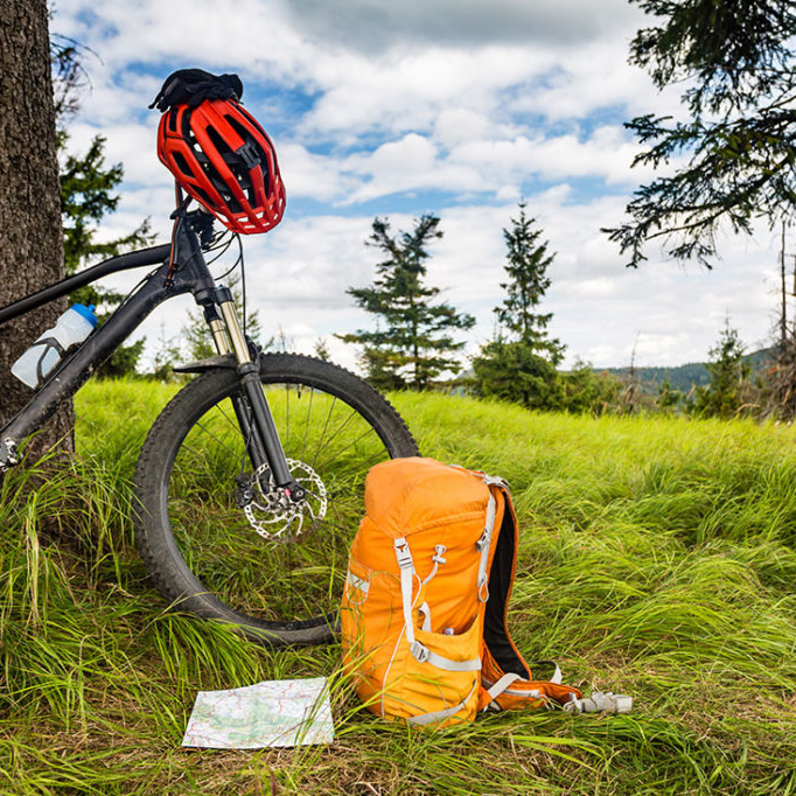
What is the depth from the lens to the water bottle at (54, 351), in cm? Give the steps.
Edges: (19, 380), (93, 307)
Physical span across the line of sight ≈ 34.8 cm
Span in pixels = √((93 - 19)² + (380 - 307)²) = 104 px
Focal length ≈ 640 px
Depth = focal length × physical span / span in pixels = 640 × 34.8 / 104 = 214.2 cm
